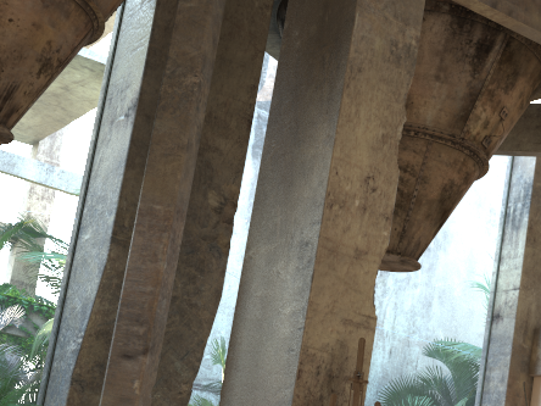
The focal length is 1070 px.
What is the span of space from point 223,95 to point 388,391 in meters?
47.4

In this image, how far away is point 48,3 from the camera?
30.8 ft

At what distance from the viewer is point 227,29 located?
1184cm

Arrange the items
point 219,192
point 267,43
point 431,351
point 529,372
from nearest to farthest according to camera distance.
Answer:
point 219,192 → point 267,43 → point 529,372 → point 431,351

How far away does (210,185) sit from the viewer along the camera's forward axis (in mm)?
11434

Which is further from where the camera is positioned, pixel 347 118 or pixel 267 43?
pixel 267 43

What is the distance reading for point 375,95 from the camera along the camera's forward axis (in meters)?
8.25

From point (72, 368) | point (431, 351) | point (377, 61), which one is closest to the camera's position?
point (377, 61)

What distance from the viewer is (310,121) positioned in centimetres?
839

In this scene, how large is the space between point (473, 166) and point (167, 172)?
13.7ft

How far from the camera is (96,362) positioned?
423 inches

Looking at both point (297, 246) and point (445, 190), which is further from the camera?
point (445, 190)

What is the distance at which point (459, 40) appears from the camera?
11161 millimetres

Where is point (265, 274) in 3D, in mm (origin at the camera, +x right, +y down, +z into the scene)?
(-42, 562, 8309)

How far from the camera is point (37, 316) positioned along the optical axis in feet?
154

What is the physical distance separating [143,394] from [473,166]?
16.4ft

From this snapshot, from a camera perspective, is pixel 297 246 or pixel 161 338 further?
pixel 161 338

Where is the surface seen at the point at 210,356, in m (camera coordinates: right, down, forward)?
(-2.74, 6.98, 48.23)

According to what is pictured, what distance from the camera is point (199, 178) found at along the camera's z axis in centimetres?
1138

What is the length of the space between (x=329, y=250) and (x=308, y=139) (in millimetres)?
982

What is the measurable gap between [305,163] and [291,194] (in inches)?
10.1

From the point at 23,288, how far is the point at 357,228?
1692 inches

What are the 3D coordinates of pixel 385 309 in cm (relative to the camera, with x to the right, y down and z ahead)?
(627, 579, 5800)
